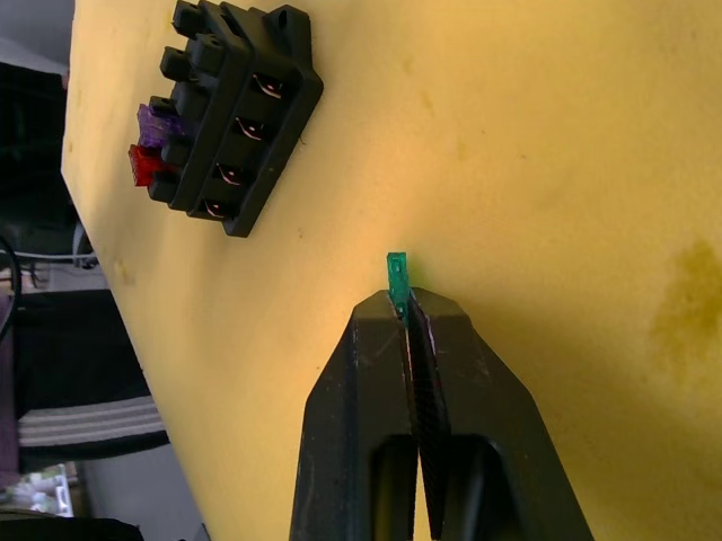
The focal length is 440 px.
Operator: Depth reading at the green fuse at (397, 275)? [centimetres] Return JSON.
Robot: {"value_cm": 9.9}
Operator: Nearer to camera: the point at (572, 150), or the point at (305, 209)? Return JSON.
Robot: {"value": "point at (572, 150)"}
Operator: If I'm looking through this camera, how far away is the point at (348, 189)? [centimetres] Return JSON.
Robot: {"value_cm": 12.1}
Operator: Estimate depth: the point at (667, 92). [centimetres] Return JSON.
Robot: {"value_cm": 6.7}
